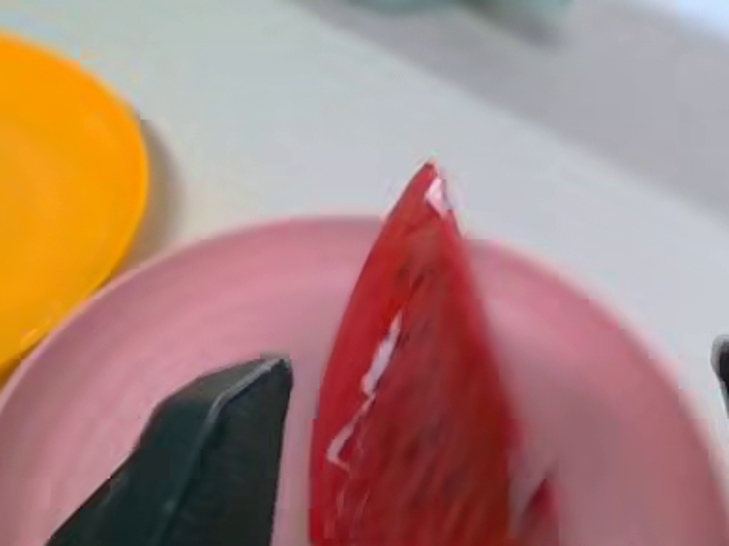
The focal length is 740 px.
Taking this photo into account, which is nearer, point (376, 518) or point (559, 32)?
point (376, 518)

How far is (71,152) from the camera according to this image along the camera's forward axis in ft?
0.957

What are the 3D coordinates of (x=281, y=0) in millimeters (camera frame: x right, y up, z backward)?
(-45, 149, -421)

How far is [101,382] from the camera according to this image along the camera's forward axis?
0.218m

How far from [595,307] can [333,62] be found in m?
0.207

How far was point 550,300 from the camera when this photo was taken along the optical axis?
0.244 meters

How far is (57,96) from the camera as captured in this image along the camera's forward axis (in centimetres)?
30.8

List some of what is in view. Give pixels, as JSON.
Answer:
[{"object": "wedge", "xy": [428, 533]}]

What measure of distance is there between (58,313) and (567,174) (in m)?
0.220

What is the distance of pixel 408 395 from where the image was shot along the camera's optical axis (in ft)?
0.513

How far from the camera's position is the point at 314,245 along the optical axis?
0.847ft

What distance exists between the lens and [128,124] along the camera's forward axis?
29.7cm

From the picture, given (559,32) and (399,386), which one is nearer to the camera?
(399,386)

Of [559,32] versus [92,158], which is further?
[559,32]

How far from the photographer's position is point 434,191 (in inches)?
7.45

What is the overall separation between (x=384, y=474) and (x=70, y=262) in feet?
0.492

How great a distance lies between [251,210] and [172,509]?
0.232m

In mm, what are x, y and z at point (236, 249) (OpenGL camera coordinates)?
(-41, 7, -248)
